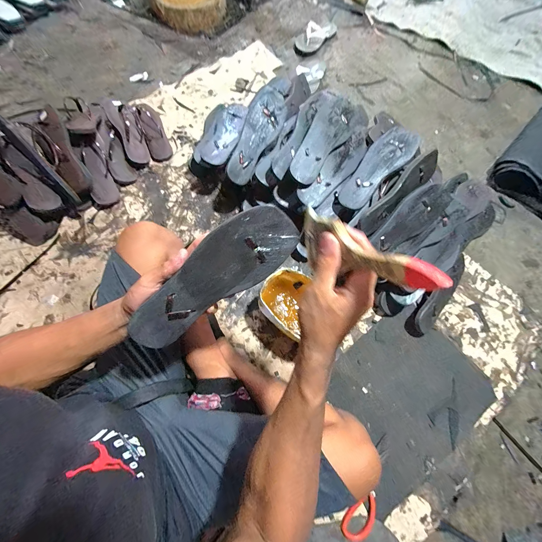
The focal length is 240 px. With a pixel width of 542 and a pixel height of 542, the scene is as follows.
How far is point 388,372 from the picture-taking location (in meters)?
0.600

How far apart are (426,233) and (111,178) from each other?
0.870m

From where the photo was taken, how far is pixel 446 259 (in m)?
0.615

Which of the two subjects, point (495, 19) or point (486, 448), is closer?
point (486, 448)

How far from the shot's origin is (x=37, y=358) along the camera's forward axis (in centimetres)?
31.4

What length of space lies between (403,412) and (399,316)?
227 mm

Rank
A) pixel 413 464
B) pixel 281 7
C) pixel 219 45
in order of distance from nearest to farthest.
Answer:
pixel 413 464 → pixel 219 45 → pixel 281 7

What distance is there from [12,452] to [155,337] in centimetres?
14.8

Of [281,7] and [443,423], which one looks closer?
[443,423]

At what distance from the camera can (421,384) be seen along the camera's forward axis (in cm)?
58.7

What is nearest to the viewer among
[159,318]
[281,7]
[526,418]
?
[159,318]

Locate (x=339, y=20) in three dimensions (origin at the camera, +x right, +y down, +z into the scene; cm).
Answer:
(31.4, -114.2, 110.0)

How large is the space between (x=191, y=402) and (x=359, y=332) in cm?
42.9

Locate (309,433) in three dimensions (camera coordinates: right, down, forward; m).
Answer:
(0.042, 0.179, 0.269)

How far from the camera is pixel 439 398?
57.5cm

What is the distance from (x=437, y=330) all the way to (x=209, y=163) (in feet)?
2.410

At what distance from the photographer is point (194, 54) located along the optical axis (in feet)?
3.138

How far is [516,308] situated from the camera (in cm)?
67.3

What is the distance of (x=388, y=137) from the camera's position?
0.578 m

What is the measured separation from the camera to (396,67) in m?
1.009

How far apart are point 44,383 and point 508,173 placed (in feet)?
4.159

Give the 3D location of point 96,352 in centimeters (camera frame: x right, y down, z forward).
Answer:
(-24.4, 11.3, 33.7)

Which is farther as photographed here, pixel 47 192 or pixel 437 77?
pixel 437 77
